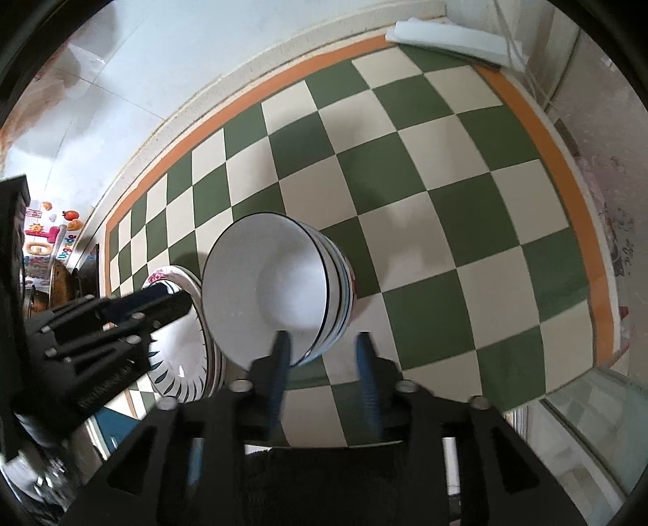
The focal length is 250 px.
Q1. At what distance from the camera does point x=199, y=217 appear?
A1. Approximately 33.3 centimeters

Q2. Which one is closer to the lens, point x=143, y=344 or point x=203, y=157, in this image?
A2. Point x=143, y=344

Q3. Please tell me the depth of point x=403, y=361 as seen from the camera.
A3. Approximately 22.5 centimeters

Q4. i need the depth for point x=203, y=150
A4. Approximately 34.6 centimeters

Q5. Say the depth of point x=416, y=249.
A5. Approximately 22.7 centimeters

